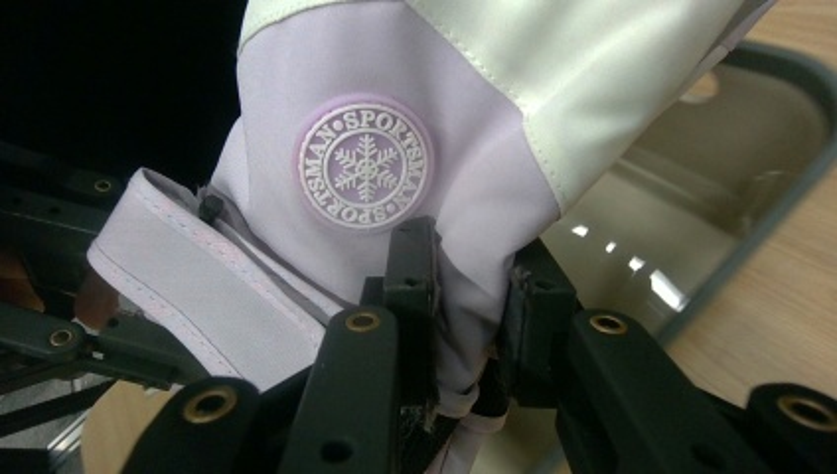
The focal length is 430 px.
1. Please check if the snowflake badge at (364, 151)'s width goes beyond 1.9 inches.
Nope
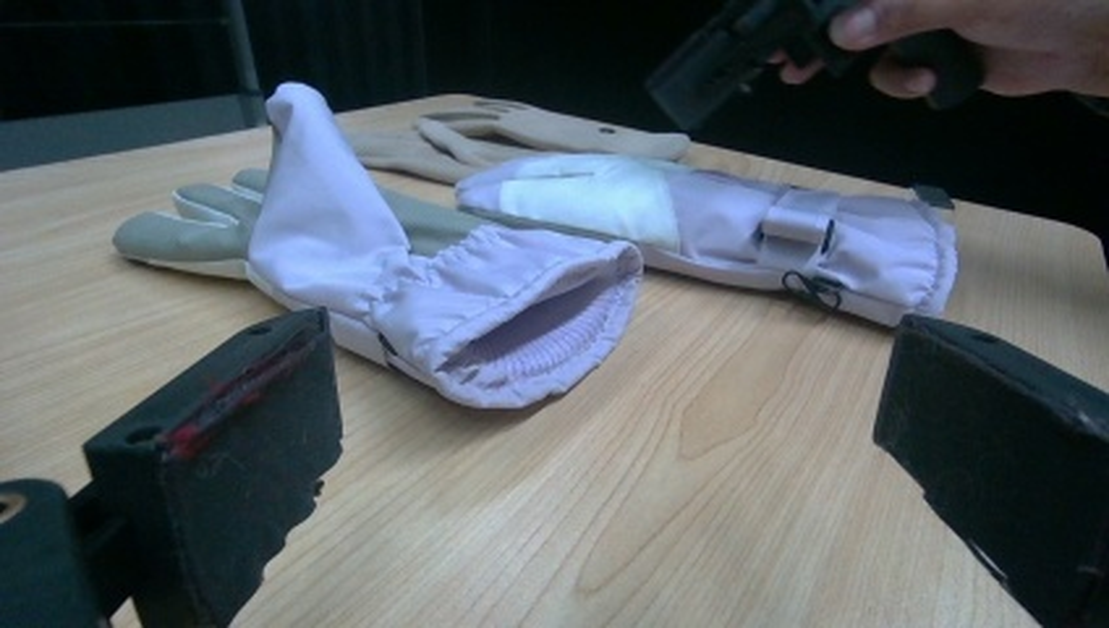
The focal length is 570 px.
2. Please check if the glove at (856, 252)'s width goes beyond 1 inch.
Yep
